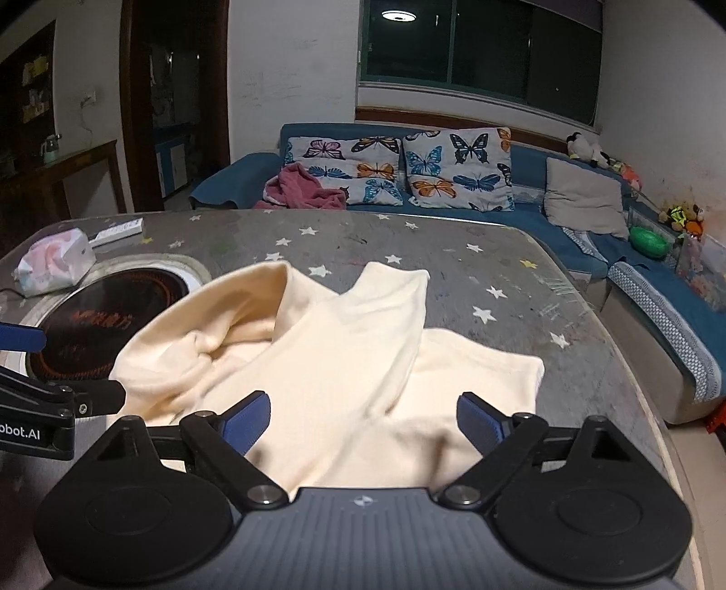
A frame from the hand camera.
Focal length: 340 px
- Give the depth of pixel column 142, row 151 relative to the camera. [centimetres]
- 188.2 centimetres
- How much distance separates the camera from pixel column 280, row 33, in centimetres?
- 139.8 centimetres
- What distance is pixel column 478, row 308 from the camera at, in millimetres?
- 352 millimetres
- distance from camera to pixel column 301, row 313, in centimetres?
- 26.7 centimetres
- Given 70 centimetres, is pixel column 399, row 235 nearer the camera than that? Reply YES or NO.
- YES
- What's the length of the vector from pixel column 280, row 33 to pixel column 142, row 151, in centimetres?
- 131.2 centimetres
